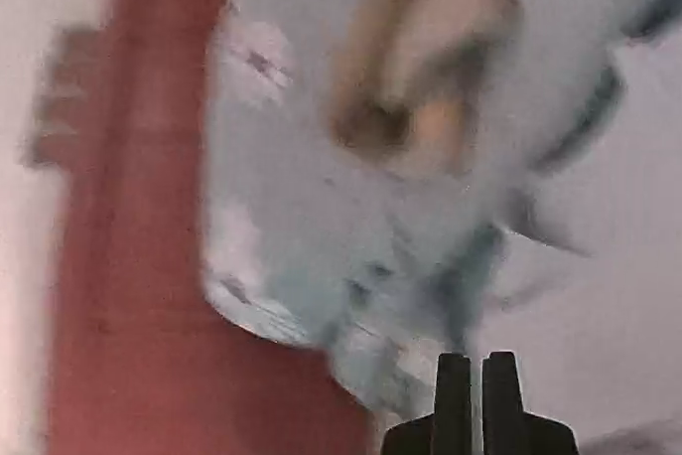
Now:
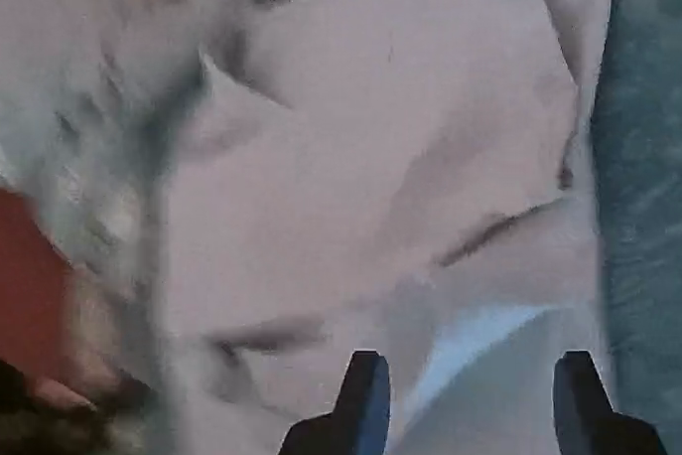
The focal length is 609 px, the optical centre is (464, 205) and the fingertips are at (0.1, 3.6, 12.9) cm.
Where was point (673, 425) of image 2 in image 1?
out of view
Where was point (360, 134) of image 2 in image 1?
[662, 276]
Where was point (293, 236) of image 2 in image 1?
[619, 367]
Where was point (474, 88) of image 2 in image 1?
out of view
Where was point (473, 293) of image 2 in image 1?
out of view
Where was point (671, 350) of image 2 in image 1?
out of view
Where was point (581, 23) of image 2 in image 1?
out of view
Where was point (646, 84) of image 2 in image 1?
out of view
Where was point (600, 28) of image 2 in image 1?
out of view
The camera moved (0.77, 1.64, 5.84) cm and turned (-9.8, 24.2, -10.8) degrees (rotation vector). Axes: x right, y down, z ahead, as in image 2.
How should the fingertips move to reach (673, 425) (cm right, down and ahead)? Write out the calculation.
Match in image 1: out of view, so can't triangulate
Depth by eye: about 13.2 cm
Right of the camera: about 5.0 cm
Down from the camera: about 5.2 cm
From the fingertips = (right, down, depth) - fingertips = (5.0, 5.2, 13.2) - (0.1, 3.6, 12.9) = (4.9, 1.6, 0.3) cm
Between the fingers? maybe
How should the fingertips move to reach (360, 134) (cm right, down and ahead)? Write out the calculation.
Match in image 1: (662, 276)
Lens distortion: too large to triangulate
Depth by eye: about 23.2 cm
Right of the camera = (x - centre x) * depth / focal length = (360 - 464) * 23.2 / 609 = -4.0 cm
Down from the camera = (y - centre y) * depth / focal length = (134 - 205) * 23.2 / 609 = -2.7 cm
From the fingertips = (right, down, depth) - fingertips = (-4.0, -2.7, 23.2) - (0.1, 3.6, 12.9) = (-4.1, -6.3, 10.3) cm
Between the fingers? no
